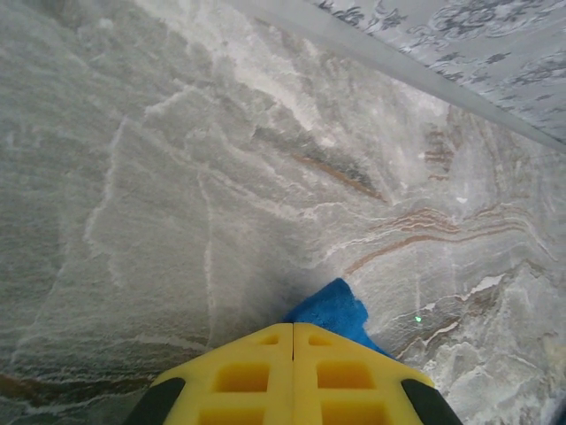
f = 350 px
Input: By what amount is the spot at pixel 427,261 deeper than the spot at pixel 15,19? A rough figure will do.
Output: 10cm
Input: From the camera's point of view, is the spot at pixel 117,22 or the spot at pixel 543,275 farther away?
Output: The spot at pixel 543,275
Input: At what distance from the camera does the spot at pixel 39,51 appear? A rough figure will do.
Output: 7cm
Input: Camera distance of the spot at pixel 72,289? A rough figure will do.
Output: 7cm
